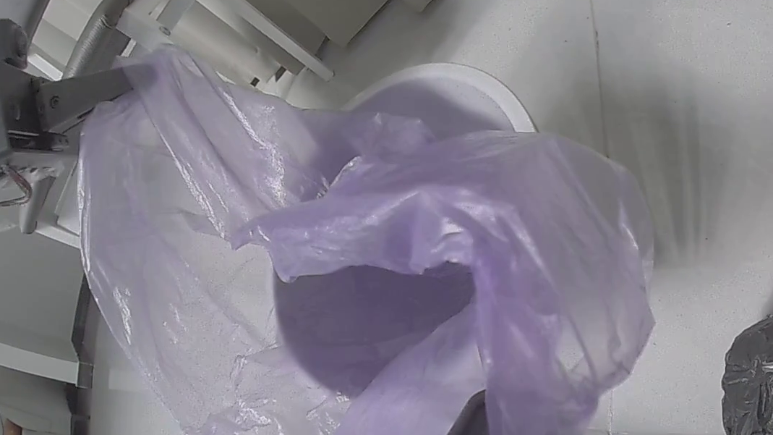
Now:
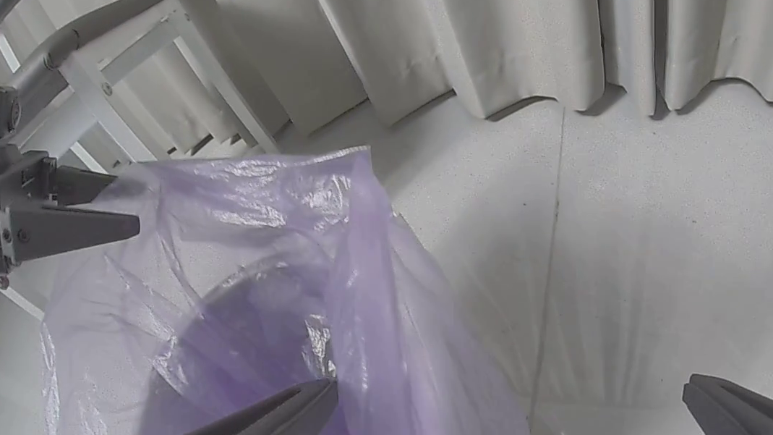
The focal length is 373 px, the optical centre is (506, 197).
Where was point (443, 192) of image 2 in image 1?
[487, 51]
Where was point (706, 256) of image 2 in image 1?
[746, 52]
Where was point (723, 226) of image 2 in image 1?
[757, 24]
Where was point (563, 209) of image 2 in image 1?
[603, 37]
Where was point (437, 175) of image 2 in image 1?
[478, 39]
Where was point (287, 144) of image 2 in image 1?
[330, 59]
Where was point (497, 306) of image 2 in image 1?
[560, 132]
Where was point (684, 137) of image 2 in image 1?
out of view
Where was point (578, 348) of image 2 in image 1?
[640, 150]
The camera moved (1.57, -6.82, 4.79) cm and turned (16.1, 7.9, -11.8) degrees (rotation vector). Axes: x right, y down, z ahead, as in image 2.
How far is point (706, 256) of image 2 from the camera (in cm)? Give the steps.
In image 1: (746, 52)
Lens distortion: too large to triangulate
Estimated depth ≈ 40.4 cm
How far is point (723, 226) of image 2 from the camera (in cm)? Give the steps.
In image 1: (757, 24)
Lens distortion: too large to triangulate
Estimated depth ≈ 42.4 cm
